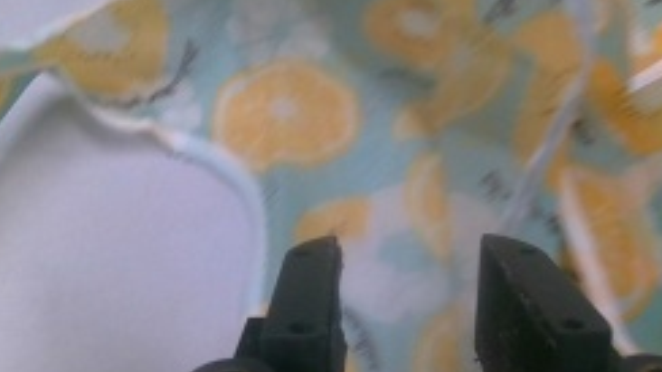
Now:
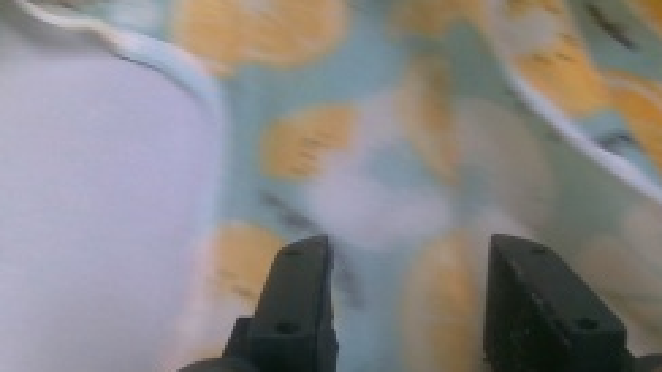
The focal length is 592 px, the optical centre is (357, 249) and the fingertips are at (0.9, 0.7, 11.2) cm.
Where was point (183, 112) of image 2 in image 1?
[224, 204]
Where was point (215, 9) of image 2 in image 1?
[248, 112]
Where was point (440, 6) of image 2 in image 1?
[438, 109]
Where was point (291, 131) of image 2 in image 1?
[316, 222]
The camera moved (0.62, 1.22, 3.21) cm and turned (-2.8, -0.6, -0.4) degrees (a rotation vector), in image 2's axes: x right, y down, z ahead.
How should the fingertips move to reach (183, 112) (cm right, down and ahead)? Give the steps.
Same point in image 1: (224, 204)
Lens distortion: small
With the camera's turn undone = (224, 204) rotated by (2.8, 0.6, 0.4) degrees = (230, 174)
Disparity in y = 174 - 112 = 62 px
Pixels from centre = 174 - 249 = -75 px
Depth = (focal length · move down - pixels from centre · move ahead) / disparity = (592 · 1.22 - (-75) · 3.21) / 62 = (722.24 - (-240.75)) / 62 = 962.99 / 62 = 15.5 cm
Right of the camera = (x - centre x) · depth / focal length = (183 - 357) · 15.5 / 592 = -4.6 cm
Down from the camera = (y - centre y) · depth / focal length = (112 - 249) · 15.5 / 592 = -3.6 cm
From the fingertips = (right, down, depth) - fingertips = (-4.6, -3.6, 15.5) - (0.9, 0.7, 11.2) = (-5.5, -4.3, 4.3) cm
Between the fingers? no
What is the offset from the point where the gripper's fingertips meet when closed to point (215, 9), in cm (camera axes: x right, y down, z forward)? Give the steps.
Same point in image 1: (248, 112)
Lens distortion: small
With the camera's turn undone = (248, 112) rotated by (2.8, 0.6, 0.4) degrees = (254, 81)
Disparity in y = 81 - 9 = 72 px
Pixels from centre = 81 - 249 = -168 px
Depth = (focal length · move down - pixels from centre · move ahead) / disparity = (592 · 1.22 - (-168) · 3.21) / 72 = (722.24 - (-539.28)) / 72 = 1261.52 / 72 = 17.5 cm
Right of the camera = (x - centre x) · depth / focal length = (215 - 357) · 17.5 / 592 = -4.2 cm
Down from the camera = (y - centre y) · depth / focal length = (9 - 249) · 17.5 / 592 = -7.1 cm
From the fingertips = (right, down, depth) - fingertips = (-4.2, -7.1, 17.5) - (0.9, 0.7, 11.2) = (-5.1, -7.8, 6.3) cm
Between the fingers? no
